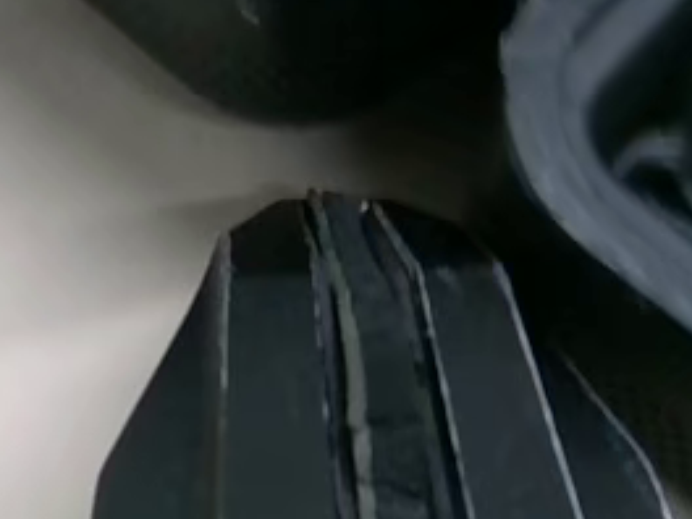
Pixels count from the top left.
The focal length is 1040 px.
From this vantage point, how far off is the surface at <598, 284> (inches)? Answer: 2.7 inches.
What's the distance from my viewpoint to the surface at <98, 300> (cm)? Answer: That's 9.7 centimeters.
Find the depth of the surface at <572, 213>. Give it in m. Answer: The surface at <572, 213> sits about 0.069 meters away.
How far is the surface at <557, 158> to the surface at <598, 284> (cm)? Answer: Roughly 0.9 centimeters.
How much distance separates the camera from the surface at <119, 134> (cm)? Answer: Depth: 10.4 centimeters.
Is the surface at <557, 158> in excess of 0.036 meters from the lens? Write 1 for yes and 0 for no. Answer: 1
